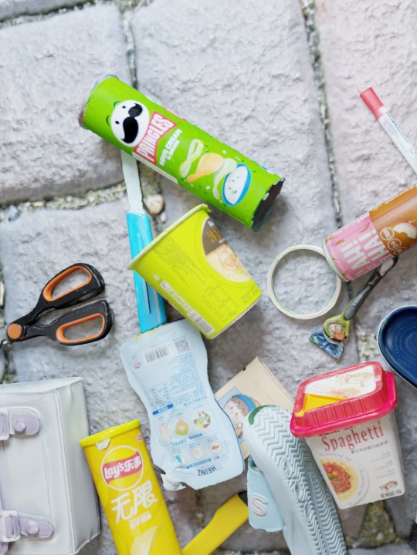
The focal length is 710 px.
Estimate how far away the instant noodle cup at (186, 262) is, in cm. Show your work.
Opposite edges: (162, 231), (237, 320)
Physical size parallel to the image plane ≈ 13.0 cm
Size in the image = √((237 − 162)² + (320 − 231)²) = 116 px
Depth = focal length × physical size / size in the image = 710 × 13.0 / 116 = 79.6 cm
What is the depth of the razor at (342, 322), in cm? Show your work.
Opposite edges: (395, 256), (334, 359)
Physical size parallel to the image plane ≈ 13.6 cm
Size in the image = √((395 − 334)² + (359 − 256)²) = 120 px
Depth = focal length × physical size / size in the image = 710 × 13.6 / 120 = 80.5 cm
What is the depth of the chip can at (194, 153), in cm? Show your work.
Opposite edges: (88, 94), (274, 206)
Physical size parallel to the image plane ≈ 24.4 cm
Size in the image = √((274 − 88)² + (206 − 94)²) = 217 px
Depth = focal length × physical size / size in the image = 710 × 24.4 / 217 = 79.8 cm
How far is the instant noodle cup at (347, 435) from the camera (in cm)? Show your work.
Opposite edges: (347, 367), (347, 508)
Physical size parallel to the image plane ≈ 15.4 cm
Size in the image = 508 − 367 = 141 px
Depth = focal length × physical size / size in the image = 710 × 15.4 / 141 = 77.5 cm
